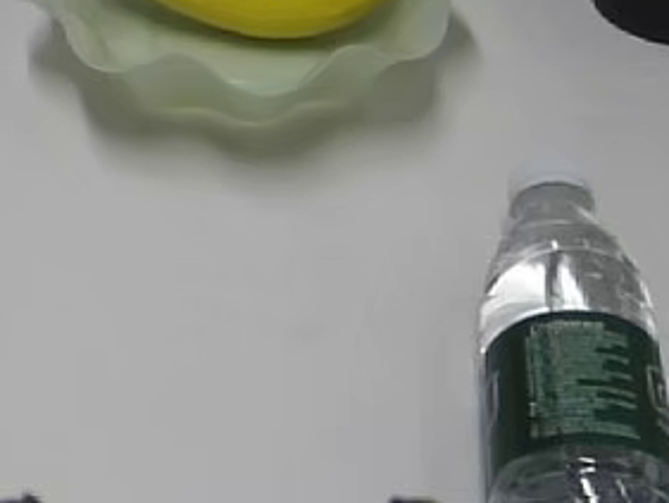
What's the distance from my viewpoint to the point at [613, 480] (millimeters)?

344mm

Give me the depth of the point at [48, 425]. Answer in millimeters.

414mm

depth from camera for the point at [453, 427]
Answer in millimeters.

430mm

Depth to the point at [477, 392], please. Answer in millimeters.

440mm

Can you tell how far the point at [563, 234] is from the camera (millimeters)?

390mm

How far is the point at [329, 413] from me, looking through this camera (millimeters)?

429mm

